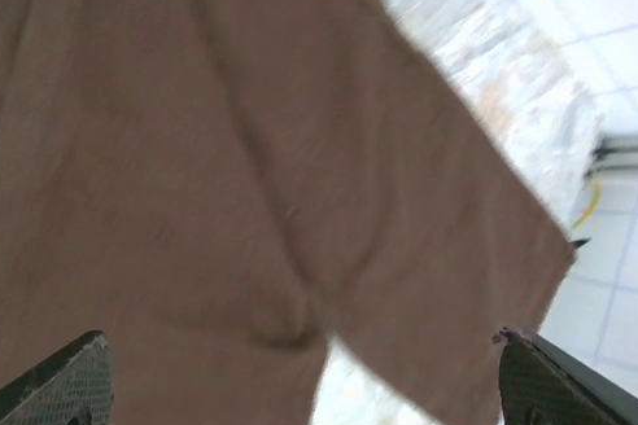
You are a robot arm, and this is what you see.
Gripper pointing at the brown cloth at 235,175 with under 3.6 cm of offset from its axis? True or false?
False.

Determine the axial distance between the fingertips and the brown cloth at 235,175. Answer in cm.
21.9 cm.

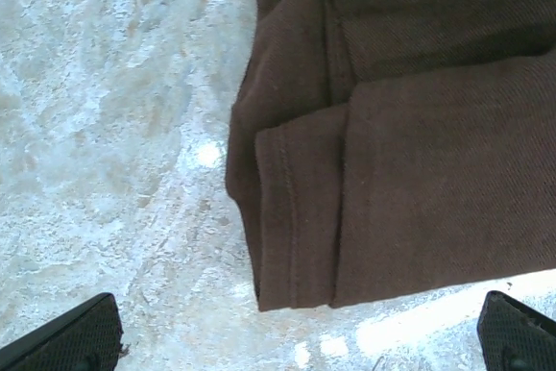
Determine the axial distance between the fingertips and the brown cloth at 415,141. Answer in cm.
7.4 cm.

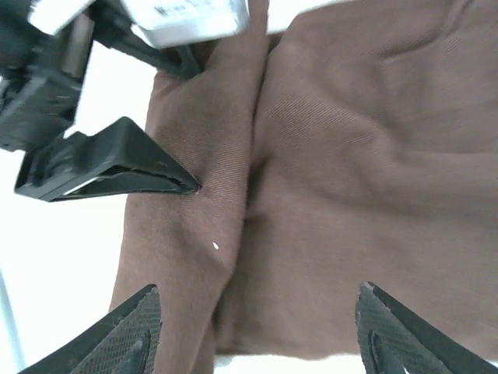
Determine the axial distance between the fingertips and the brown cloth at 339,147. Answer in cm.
12.1 cm.

